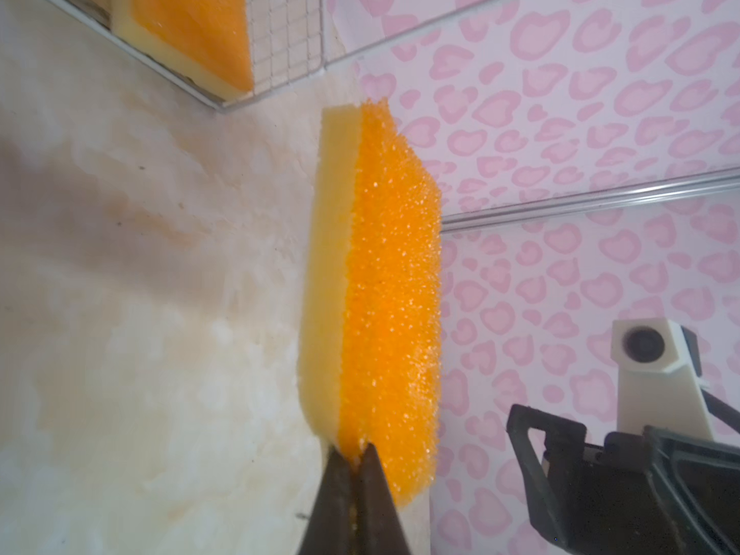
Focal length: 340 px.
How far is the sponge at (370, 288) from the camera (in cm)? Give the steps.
Actual size: about 9.0 cm
Endpoints: (367, 443), (375, 104)
Size in pixels = sqrt((375 - 367)^2 + (443 - 104)^2) = 339 px
Distance from the camera = focal length * actual size / size in pixels = 340 * 9.0 / 339 = 9.0 cm
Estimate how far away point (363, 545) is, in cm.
6.4
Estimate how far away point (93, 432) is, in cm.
13.8
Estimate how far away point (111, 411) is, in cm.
14.6
